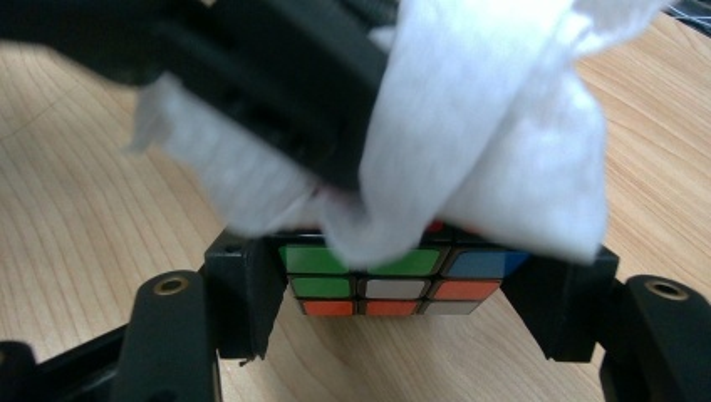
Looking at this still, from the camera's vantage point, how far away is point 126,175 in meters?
0.164

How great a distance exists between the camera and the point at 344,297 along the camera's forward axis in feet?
0.283

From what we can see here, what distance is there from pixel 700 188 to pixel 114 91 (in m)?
0.310

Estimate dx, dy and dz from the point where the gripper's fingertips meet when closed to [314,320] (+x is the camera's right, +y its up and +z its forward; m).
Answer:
(-0.024, -0.039, 0.025)

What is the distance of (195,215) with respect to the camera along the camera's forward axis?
0.512ft

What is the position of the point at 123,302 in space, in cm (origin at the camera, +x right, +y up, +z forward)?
(-8.6, -3.8, 13.5)

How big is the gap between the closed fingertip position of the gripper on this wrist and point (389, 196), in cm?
6.3

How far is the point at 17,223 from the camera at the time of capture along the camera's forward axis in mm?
148

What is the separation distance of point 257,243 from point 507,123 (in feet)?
0.145

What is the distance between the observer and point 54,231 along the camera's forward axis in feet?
0.483

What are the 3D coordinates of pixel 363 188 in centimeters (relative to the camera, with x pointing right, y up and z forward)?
(0.1, 0.2, 5.3)

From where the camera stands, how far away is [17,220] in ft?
0.487

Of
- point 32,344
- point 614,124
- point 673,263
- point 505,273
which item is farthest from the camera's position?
point 614,124

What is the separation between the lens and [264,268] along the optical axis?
66 mm

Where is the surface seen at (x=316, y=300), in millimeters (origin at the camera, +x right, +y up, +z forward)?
(-9, -24, 89)

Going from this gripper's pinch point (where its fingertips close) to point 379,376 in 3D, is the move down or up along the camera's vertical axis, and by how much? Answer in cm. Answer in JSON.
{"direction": "down", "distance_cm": 5.6}

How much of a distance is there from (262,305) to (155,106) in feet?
0.129

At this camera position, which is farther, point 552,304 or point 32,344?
point 32,344

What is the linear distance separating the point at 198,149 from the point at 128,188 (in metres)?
0.124

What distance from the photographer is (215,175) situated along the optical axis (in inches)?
2.44

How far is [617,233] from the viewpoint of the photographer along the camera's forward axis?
0.555 feet

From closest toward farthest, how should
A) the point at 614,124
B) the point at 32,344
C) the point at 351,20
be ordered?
1. the point at 351,20
2. the point at 32,344
3. the point at 614,124

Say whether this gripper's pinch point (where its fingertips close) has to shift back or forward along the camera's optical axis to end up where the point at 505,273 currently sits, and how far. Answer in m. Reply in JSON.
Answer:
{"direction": "back", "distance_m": 0.037}

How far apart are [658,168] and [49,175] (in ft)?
0.983

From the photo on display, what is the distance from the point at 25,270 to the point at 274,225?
13.6 centimetres

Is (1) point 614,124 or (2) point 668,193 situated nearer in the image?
(2) point 668,193

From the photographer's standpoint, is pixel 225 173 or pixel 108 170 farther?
pixel 108 170
